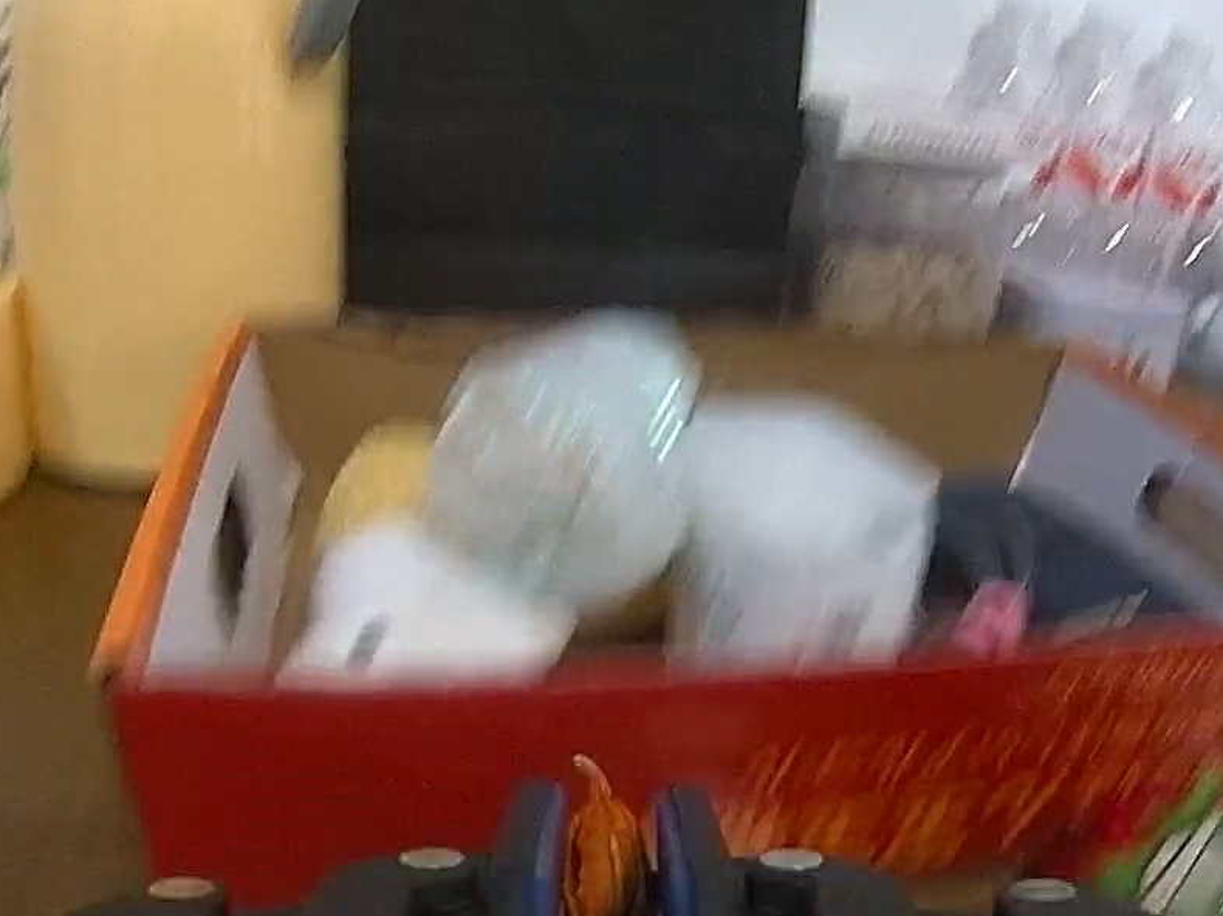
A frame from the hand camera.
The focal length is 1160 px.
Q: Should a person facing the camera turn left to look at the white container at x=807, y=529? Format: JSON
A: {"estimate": "yes"}
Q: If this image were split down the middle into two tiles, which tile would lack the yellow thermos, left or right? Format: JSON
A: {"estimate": "right"}
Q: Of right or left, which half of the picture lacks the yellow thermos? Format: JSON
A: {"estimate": "right"}
